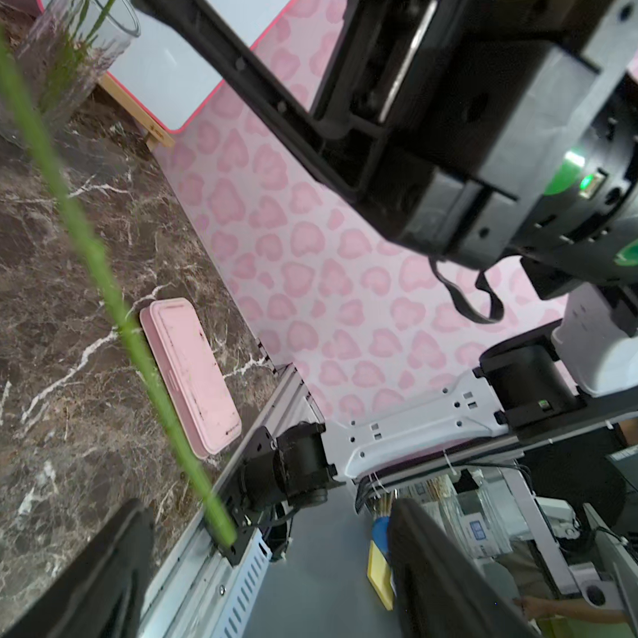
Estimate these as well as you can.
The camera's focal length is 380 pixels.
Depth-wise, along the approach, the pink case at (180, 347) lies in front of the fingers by 36.4 centimeters.
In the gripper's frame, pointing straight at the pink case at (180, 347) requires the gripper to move down.
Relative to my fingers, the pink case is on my left.
